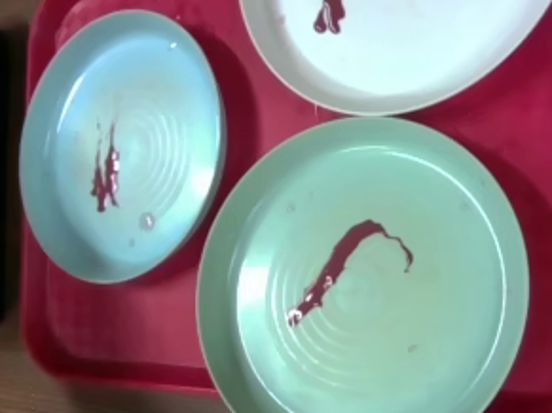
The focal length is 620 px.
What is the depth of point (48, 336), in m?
0.461
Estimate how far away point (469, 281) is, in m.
0.306
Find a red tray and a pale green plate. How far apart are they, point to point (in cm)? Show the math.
Red tray: at (549, 120), depth ≈ 30.1 cm
Pale green plate: at (359, 385), depth ≈ 32.9 cm
Offset across the image ≈ 16.2 cm
Depth offset = 32.9 − 30.1 = 2.8 cm
Total distance = √(offset across the image² + depth offset²) = √(16.2² + 2.8²) = 16.4 cm
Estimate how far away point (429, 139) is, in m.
0.311
